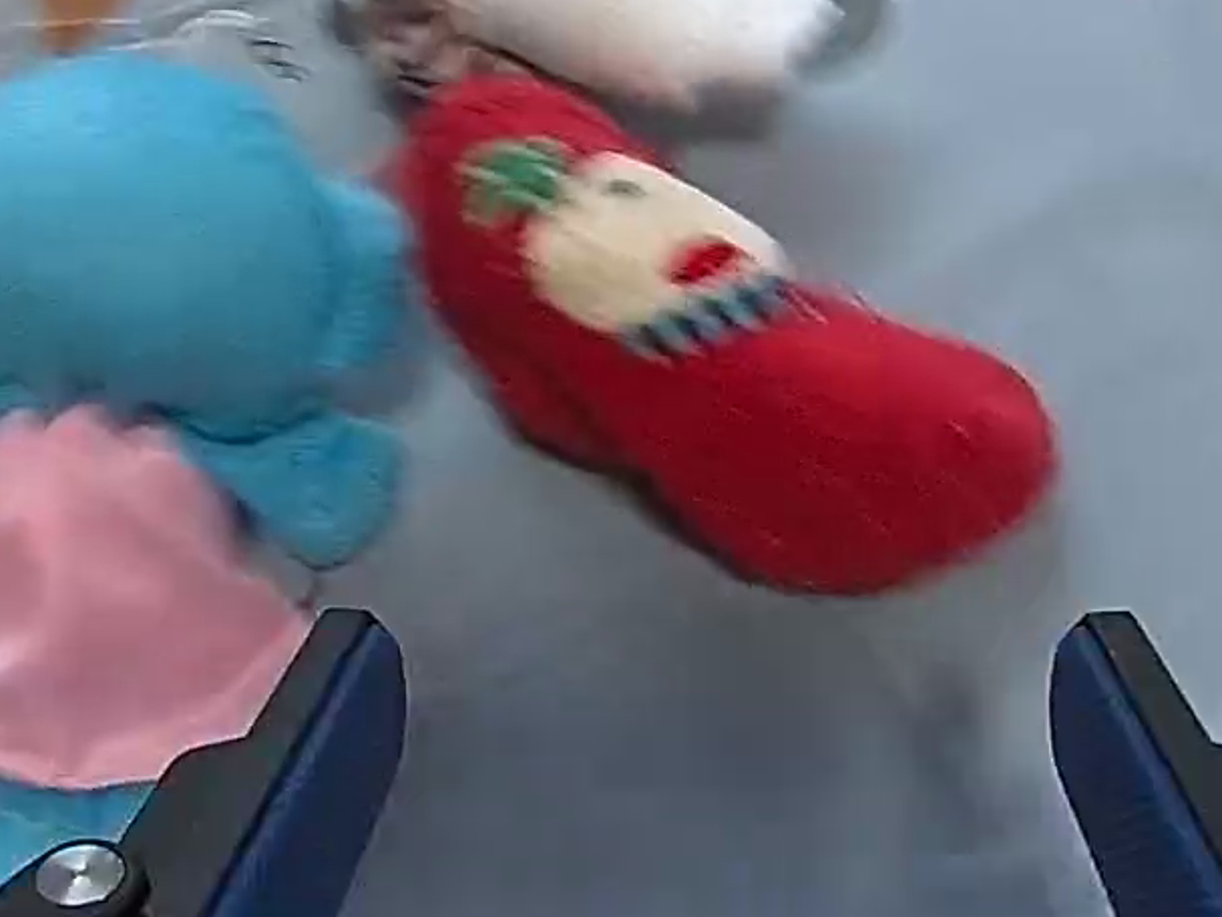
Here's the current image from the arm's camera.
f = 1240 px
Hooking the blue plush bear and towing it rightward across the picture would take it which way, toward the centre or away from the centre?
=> Toward the centre
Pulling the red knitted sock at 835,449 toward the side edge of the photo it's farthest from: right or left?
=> Left
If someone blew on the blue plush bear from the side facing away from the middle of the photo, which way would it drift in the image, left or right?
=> Right
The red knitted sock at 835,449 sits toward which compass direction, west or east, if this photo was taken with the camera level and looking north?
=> East
